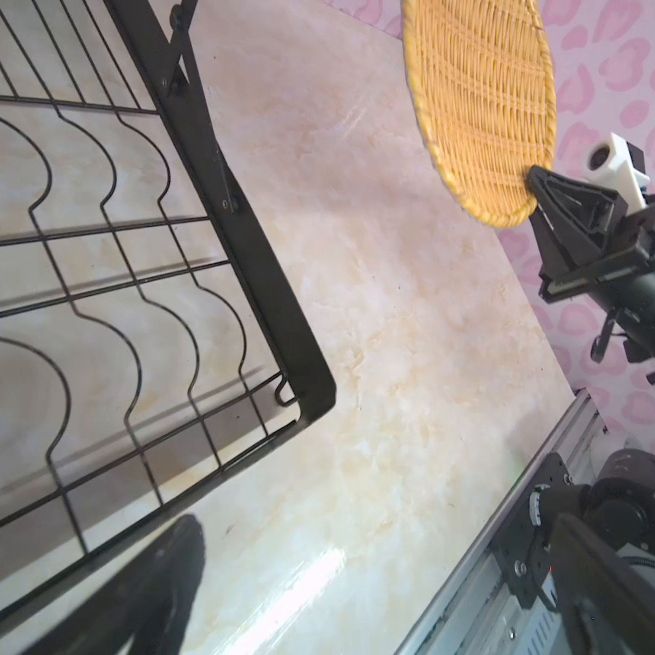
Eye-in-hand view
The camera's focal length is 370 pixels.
Someone sees this photo reflected in a mirror. Which half, right or left, should they look at to find the part of the orange woven-look plate at x=476, y=44?
Answer:
left
Is the orange woven-look plate at x=476, y=44 most distant from the right or left edge of the photo?
Answer:
left
